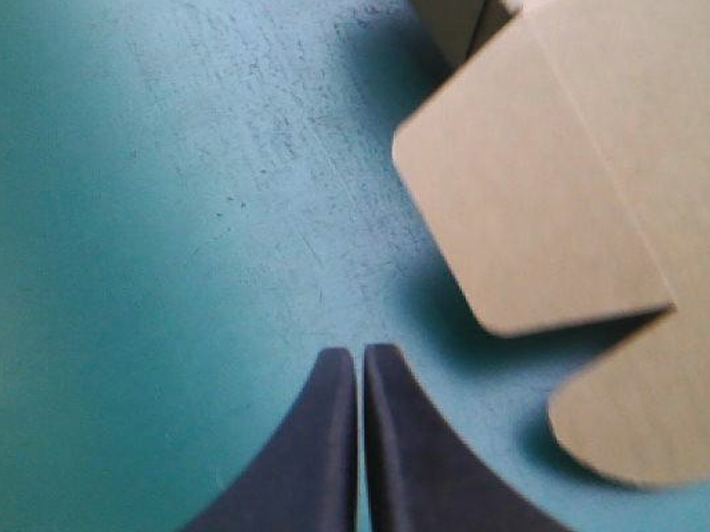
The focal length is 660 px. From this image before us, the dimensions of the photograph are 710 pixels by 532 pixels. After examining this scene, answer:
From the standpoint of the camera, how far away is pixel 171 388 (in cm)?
38.7

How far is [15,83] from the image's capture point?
48.4 cm

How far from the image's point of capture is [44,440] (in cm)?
37.8

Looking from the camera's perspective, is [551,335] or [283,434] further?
[551,335]

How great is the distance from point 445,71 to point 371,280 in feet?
0.574

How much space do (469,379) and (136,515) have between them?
0.194 meters

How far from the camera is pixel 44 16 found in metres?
0.510

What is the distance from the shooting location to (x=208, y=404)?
0.383m

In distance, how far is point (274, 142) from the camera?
0.456 metres

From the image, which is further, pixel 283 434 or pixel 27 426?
pixel 27 426

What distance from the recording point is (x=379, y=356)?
0.113 meters

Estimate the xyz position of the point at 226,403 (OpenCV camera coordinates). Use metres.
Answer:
(-0.073, 0.078, 0.383)

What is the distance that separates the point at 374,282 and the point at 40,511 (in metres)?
0.220

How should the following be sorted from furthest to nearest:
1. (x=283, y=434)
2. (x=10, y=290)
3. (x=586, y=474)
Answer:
(x=10, y=290) > (x=586, y=474) > (x=283, y=434)

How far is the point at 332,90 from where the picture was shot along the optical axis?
47.3 cm

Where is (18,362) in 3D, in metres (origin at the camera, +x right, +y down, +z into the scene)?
(-0.198, 0.056, 0.397)

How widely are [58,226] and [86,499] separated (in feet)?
0.569

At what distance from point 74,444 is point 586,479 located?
0.279 meters

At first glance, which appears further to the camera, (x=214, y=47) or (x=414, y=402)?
(x=214, y=47)

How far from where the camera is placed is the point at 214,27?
0.501 meters

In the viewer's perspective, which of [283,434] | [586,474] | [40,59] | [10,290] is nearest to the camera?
[283,434]

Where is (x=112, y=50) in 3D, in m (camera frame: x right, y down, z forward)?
(-0.184, -0.165, 0.495)

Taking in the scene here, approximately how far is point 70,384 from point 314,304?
0.148m
